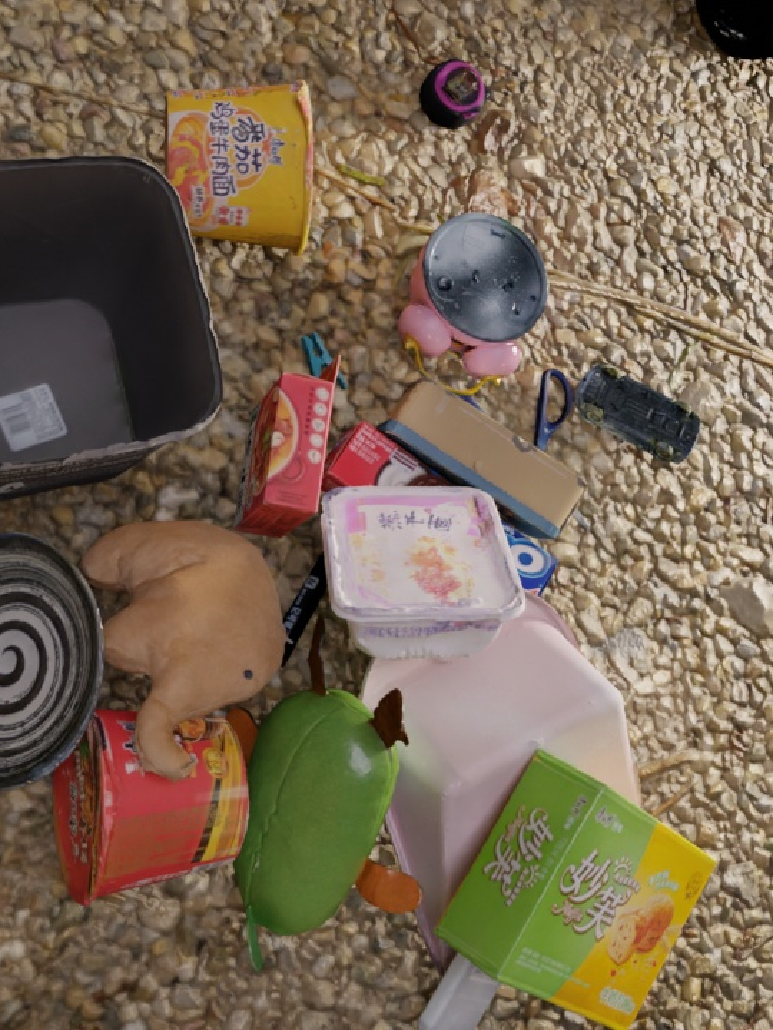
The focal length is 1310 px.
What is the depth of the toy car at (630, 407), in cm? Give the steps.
Endpoints: (578, 383), (694, 444)
True size ≈ 11.9 cm
Size in the image = √((694 - 578)² + (444 - 383)²) = 131 px
Distance = focal length · true size / size in the image = 1310 · 11.9 / 131 = 119.0 cm
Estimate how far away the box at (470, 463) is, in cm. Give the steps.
Endpoints: (401, 398), (569, 515)
True size ≈ 16.9 cm
Size in the image = √((569 - 401)² + (515 - 398)²) = 205 px
Distance = focal length · true size / size in the image = 1310 · 16.9 / 205 = 108.0 cm
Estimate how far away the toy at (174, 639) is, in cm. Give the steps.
Endpoints: (121, 527), (186, 777)
True size ≈ 18.4 cm
Size in the image = √((186 - 121)² + (777 - 527)²) = 258 px
Distance = focal length · true size / size in the image = 1310 · 18.4 / 258 = 93.4 cm
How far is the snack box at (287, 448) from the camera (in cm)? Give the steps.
Endpoints: (299, 373), (272, 537)
True size ≈ 12.9 cm
Size in the image = √((299 - 272)² + (537 - 373)²) = 166 px
Distance = focal length · true size / size in the image = 1310 · 12.9 / 166 = 101.8 cm
